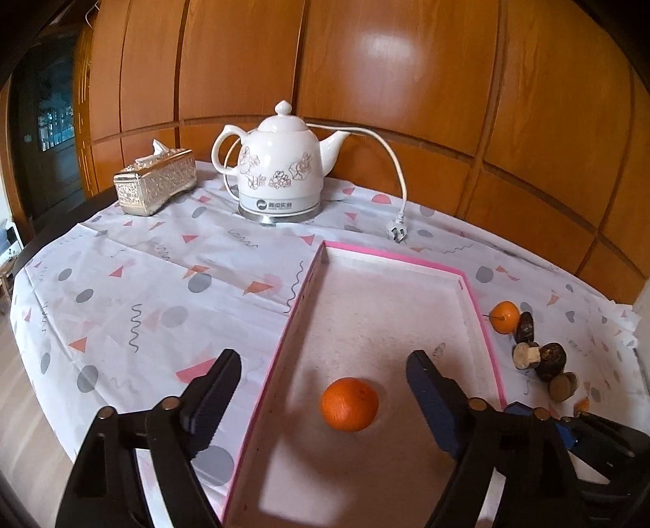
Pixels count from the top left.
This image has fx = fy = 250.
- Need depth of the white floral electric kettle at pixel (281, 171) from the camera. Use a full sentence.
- In this image, the depth of the white floral electric kettle at pixel (281, 171) is roughly 34 cm.
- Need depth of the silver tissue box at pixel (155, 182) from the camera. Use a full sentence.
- In this image, the depth of the silver tissue box at pixel (155, 182) is roughly 38 cm.
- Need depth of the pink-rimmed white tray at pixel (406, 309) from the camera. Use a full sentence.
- In this image, the depth of the pink-rimmed white tray at pixel (406, 309) is roughly 26 cm.
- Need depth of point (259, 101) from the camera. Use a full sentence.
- In this image, the depth of point (259, 101) is roughly 43 cm.
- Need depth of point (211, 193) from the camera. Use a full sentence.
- In this image, the depth of point (211, 193) is roughly 46 cm.
